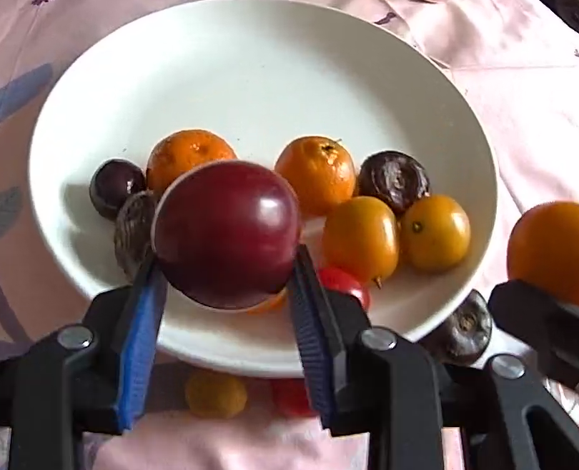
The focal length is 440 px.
Is the spot at column 203, row 271 further back in the scene than the spot at column 193, row 464?
No.
How far from the camera would you say the spot at column 29, row 371 is, in millimetres? Roughly is fine.
69 mm.
The spot at column 294, row 53 or the spot at column 16, row 187: which one is farther away from the camera?
It's the spot at column 294, row 53.
